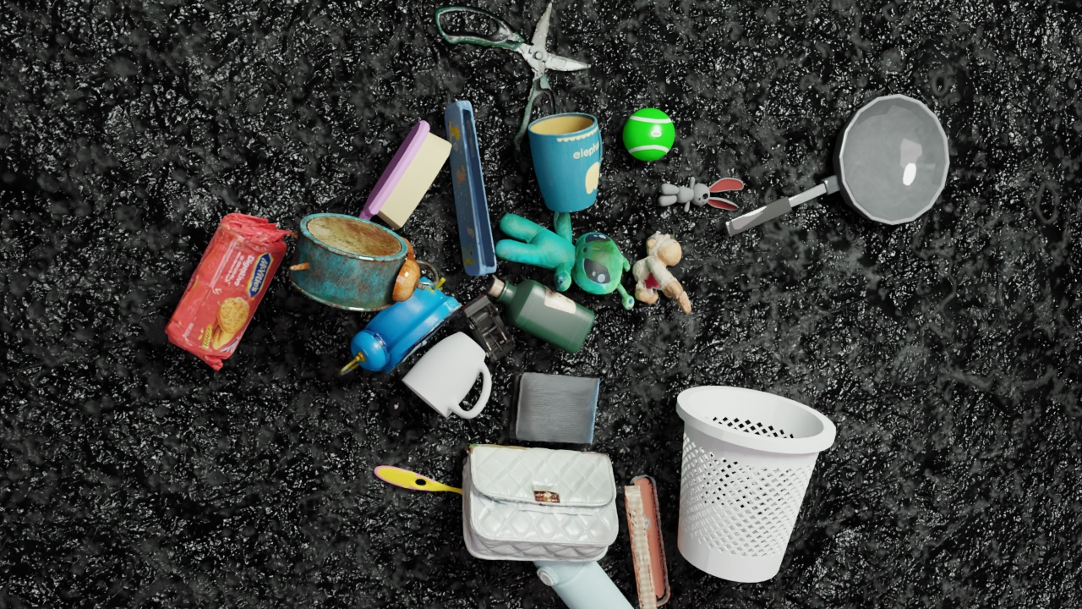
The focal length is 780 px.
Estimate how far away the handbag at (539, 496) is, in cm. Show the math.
Edges: (462, 503), (615, 503)
Physical size across the view ≈ 19.0 cm
Size in the image = 615 − 462 = 153 px
Depth = focal length × physical size ÷ size in the image = 780 × 19.0 ÷ 153 = 96.9 cm
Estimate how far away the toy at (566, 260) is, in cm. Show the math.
Edges: (499, 224), (634, 300)
Physical size across the view ≈ 19.4 cm
Size in the image = √((634 − 499)² + (300 − 224)²) = 155 px
Depth = focal length × physical size ÷ size in the image = 780 × 19.4 ÷ 155 = 97.6 cm
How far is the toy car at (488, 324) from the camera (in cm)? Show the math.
Edges: (472, 300), (504, 356)
Physical size across the view ≈ 8.0 cm
Size in the image = √((504 − 472)² + (356 − 300)²) = 64 px
Depth = focal length × physical size ÷ size in the image = 780 × 8.0 ÷ 64 = 97.5 cm
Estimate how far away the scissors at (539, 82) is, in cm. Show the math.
Edges: (436, 9), (523, 135)
Physical size across the view ≈ 19.0 cm
Size in the image = √((523 − 436)² + (135 − 9)²) = 153 px
Depth = focal length × physical size ÷ size in the image = 780 × 19.0 ÷ 153 = 96.9 cm
